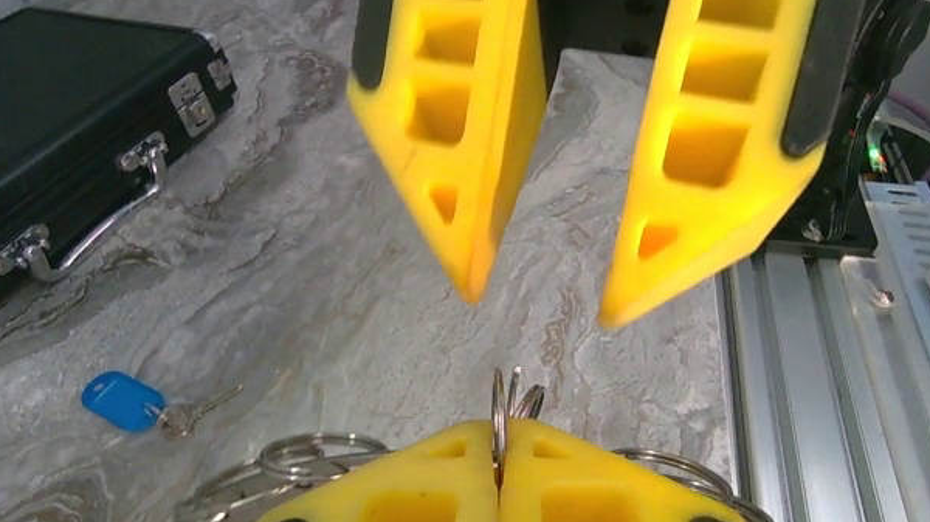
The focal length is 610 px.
<question>Give the along-axis distance from the fingertip plane to the blue key. (in centimeters)</question>
<answer>approximately 16.3 centimeters</answer>
<question>fingertips to the black case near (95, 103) under 30 centimeters? Answer yes or no.</question>
<answer>no</answer>
<question>how much do we shift the wrist sideways to center the fingers on the blue key
(in centimeters)</question>
<answer>18.8 centimeters left</answer>
